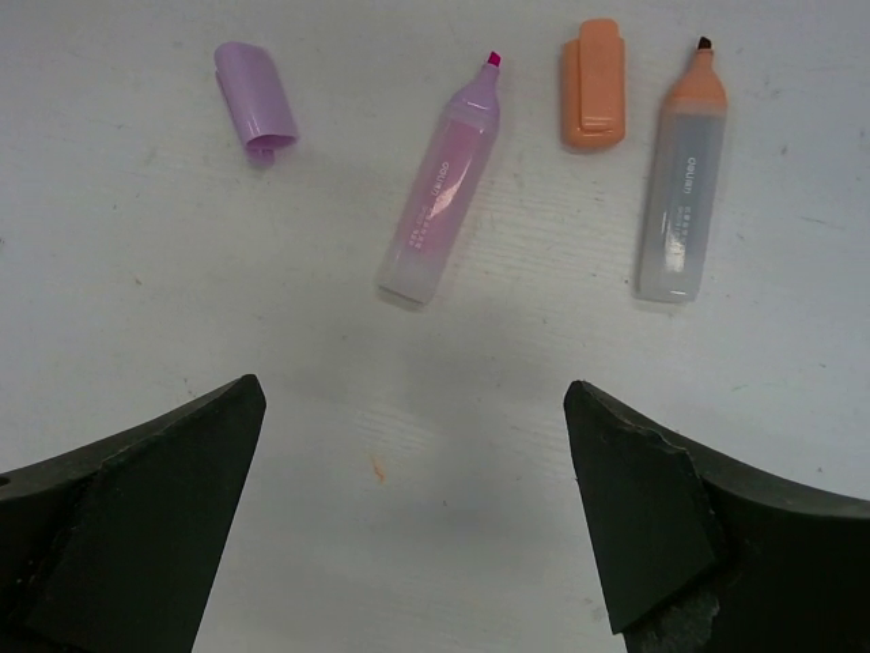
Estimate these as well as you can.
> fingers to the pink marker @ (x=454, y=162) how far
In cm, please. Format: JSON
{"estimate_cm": 10.7}
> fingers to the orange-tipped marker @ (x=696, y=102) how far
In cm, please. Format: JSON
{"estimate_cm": 16.0}
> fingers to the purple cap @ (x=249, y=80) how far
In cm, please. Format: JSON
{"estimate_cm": 14.6}
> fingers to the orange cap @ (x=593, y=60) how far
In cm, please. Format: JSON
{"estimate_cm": 14.7}
